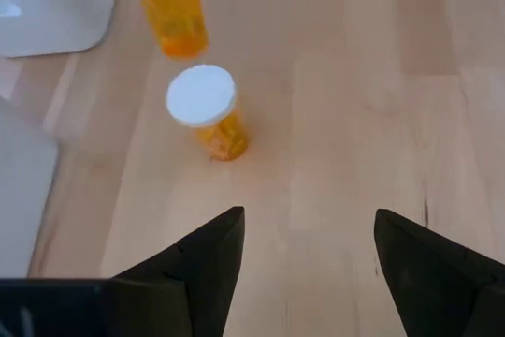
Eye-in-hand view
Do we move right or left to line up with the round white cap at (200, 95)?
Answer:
left
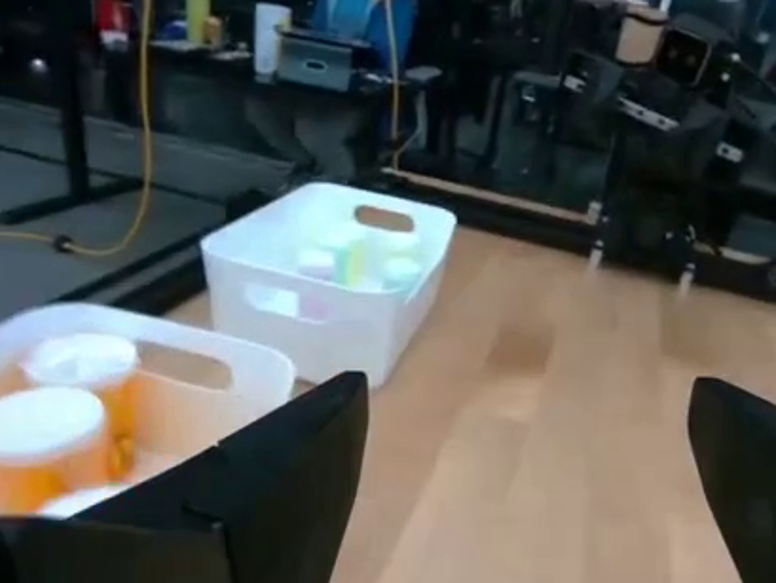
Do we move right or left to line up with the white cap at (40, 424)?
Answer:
left
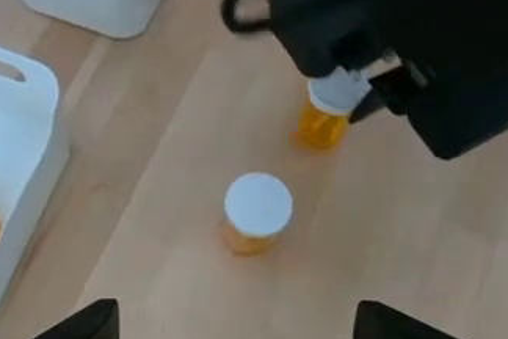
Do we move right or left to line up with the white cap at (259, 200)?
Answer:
right
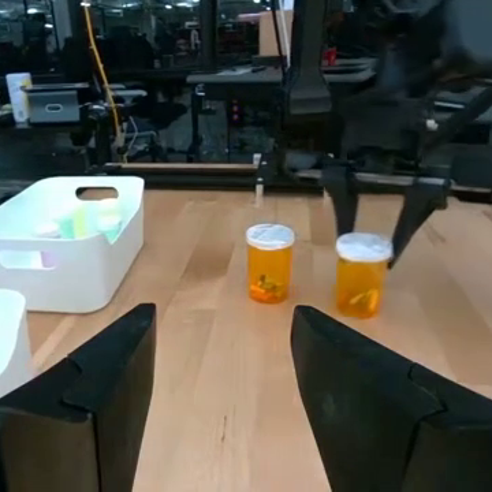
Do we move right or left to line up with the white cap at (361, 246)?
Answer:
right
